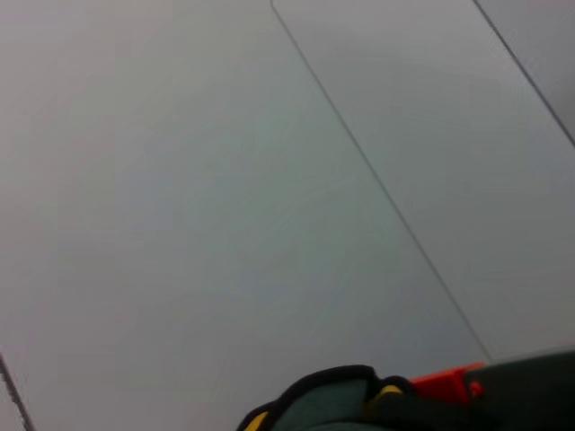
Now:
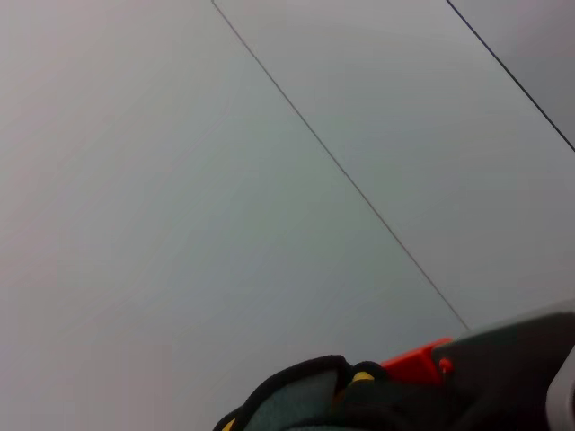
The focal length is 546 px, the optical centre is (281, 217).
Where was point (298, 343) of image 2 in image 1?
[333, 362]
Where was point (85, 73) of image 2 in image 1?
[165, 85]
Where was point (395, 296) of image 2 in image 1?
[431, 330]
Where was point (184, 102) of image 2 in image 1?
[252, 122]
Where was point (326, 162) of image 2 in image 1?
[378, 192]
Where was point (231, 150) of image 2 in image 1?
[290, 171]
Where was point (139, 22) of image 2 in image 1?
[220, 44]
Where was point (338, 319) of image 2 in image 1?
[373, 344]
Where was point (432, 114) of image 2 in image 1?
[486, 159]
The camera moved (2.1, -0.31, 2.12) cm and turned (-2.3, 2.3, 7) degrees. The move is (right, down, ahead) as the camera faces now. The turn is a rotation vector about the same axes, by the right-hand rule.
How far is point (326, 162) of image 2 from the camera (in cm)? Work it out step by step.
Match in image 1: (378, 192)
Lens distortion: small
With the camera's turn undone = (378, 192) rotated by (2.3, -2.3, -7) degrees = (351, 160)
Disparity in x = 351 - 326 = 25 px
Pixels from centre = 351 - 281 = 70 px
Depth = (focal length * move right - pixels from centre * move ahead) / disparity = (546 * 2.1 - 70 * 2.12) / 25 = (1146.6 - 148.4) / 25 = 998.2 / 25 = 39.9 cm
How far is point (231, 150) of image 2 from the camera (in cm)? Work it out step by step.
Match in image 1: (290, 171)
Lens distortion: small
With the camera's turn undone = (290, 171) rotated by (2.3, -2.3, -7) degrees = (261, 149)
Disparity in x = 261 - 231 = 30 px
Pixels from centre = 261 - 281 = -20 px
Depth = (focal length * move right - pixels from centre * move ahead) / disparity = (546 * 2.1 - (-20) * 2.12) / 30 = (1146.6 - (-42.4)) / 30 = 1189 / 30 = 39.6 cm
